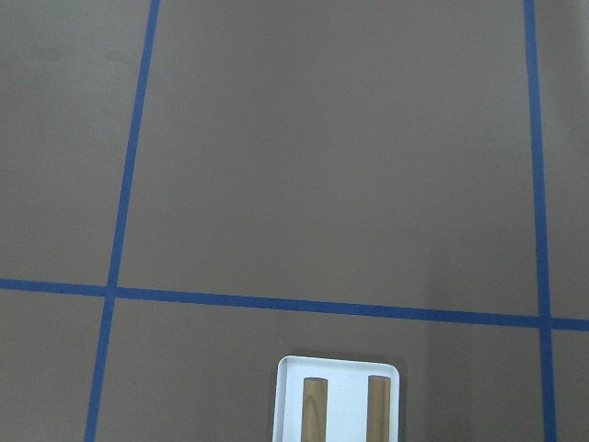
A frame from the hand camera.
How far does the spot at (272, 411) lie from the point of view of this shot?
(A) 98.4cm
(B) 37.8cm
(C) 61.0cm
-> (B)
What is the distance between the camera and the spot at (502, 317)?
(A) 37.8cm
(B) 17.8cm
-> (A)
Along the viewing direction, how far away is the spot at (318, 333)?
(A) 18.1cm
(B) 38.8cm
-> (B)
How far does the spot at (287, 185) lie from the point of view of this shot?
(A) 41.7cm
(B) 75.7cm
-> (A)
